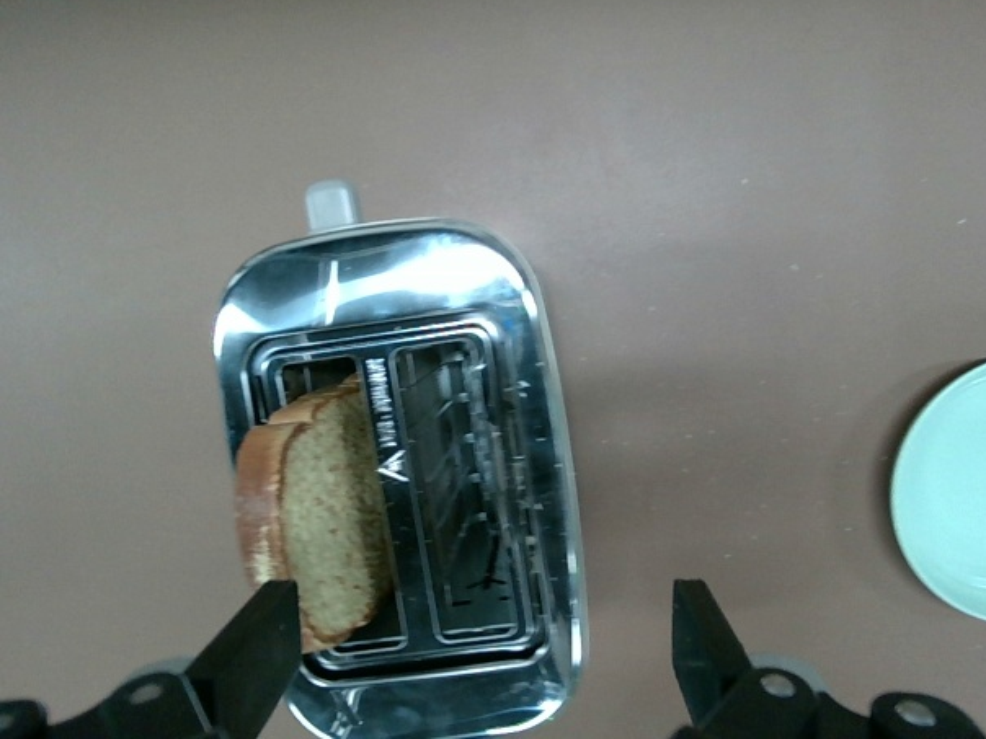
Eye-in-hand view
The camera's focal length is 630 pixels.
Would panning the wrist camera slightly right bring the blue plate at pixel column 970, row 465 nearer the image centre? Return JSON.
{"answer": "yes"}
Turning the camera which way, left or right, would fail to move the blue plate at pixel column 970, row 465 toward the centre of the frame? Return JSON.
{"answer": "left"}
